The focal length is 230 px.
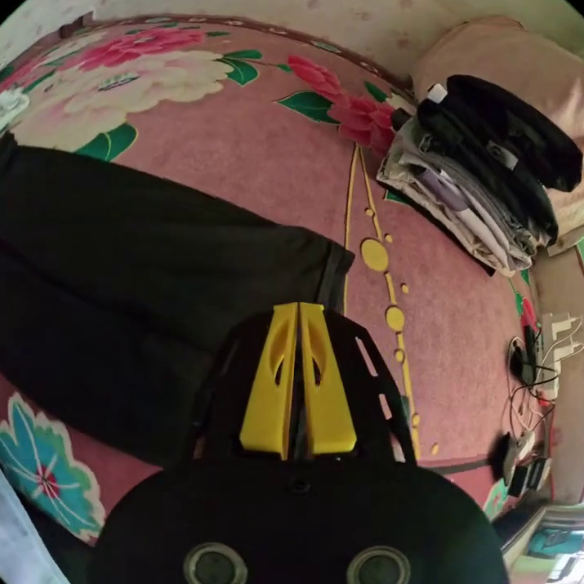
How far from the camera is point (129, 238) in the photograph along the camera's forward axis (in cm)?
26.3

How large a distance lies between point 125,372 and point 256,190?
32.9cm

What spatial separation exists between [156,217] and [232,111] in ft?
1.171

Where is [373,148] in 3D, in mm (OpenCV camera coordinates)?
(231, -416, 562)

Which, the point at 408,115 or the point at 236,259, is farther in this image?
the point at 408,115

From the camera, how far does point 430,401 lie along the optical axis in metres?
0.328

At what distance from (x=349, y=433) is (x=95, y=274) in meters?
0.333

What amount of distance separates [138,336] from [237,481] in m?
0.249

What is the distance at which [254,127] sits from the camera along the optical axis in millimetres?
433

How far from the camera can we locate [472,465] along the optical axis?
313 millimetres

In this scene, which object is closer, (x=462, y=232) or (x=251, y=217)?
(x=251, y=217)

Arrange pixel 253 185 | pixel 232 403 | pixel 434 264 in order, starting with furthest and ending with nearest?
pixel 434 264, pixel 253 185, pixel 232 403

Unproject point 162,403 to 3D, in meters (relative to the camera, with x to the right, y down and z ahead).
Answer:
(-0.145, 0.121, 0.211)

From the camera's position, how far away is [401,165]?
450mm

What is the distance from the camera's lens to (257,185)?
36.9 cm

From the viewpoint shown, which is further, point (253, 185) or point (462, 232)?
point (462, 232)

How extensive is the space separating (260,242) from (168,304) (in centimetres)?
15.0

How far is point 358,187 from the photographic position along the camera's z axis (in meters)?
0.460

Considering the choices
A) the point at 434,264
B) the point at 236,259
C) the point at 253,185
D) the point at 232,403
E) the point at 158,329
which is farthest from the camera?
the point at 434,264

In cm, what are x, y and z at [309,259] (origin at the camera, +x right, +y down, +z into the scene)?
(2.6, -4.9, 33.5)

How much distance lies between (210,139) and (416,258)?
48.0 cm

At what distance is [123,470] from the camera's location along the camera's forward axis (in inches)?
6.77

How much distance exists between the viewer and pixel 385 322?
1.150 ft
